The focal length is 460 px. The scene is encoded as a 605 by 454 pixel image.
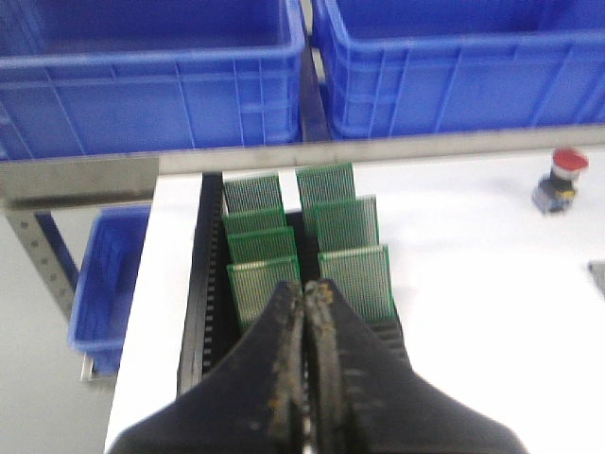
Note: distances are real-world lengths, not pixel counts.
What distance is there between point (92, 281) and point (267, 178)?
665mm

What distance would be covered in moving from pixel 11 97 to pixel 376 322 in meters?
0.469

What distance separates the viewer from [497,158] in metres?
0.654

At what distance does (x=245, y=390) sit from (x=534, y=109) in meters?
0.664

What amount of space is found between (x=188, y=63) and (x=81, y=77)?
0.118 m

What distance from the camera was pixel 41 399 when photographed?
114.9 cm

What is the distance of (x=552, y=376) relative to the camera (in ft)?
1.347

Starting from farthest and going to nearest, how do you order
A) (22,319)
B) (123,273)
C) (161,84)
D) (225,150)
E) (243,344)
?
(22,319) > (123,273) > (225,150) > (161,84) > (243,344)

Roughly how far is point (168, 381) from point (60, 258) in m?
0.612

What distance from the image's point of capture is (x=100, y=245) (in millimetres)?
1028

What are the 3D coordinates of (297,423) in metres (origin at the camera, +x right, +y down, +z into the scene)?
(-0.001, 0.038, 0.081)

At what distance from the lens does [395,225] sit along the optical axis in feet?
1.819

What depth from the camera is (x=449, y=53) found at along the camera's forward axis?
544mm

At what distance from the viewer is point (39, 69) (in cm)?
50.2

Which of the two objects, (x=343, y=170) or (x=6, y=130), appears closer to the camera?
(x=343, y=170)

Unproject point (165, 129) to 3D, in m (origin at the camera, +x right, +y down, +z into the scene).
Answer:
(-0.174, -0.097, 0.587)

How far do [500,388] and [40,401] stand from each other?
1.151 m

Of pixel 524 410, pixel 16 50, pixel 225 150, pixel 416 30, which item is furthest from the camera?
pixel 416 30

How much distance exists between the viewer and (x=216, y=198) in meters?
0.454

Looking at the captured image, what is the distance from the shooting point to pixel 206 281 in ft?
1.231

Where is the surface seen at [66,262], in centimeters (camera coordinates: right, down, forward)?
(-47.4, 11.3, 93.5)

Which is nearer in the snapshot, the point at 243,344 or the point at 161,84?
the point at 243,344
